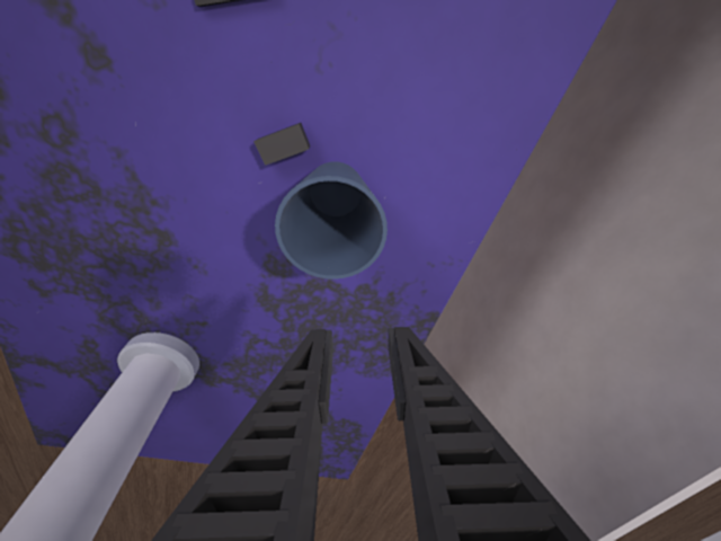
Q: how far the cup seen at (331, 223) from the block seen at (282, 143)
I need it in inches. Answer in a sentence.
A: I'd say 3.2 inches.
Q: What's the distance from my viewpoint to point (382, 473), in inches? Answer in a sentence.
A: It's roughly 85.1 inches from the lens.
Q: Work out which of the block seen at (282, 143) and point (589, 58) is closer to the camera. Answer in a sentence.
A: Pretty sure it's the block seen at (282, 143).
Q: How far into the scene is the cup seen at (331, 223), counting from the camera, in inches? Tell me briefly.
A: Close to 11.8 inches.
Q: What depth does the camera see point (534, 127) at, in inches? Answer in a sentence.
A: It's roughly 11.0 inches from the lens.
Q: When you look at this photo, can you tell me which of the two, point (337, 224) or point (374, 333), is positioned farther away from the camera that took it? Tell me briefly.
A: Point (374, 333), by depth.
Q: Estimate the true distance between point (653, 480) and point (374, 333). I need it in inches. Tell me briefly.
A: Around 13.1 inches, point to point.
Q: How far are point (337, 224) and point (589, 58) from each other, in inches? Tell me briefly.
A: About 24.0 inches apart.
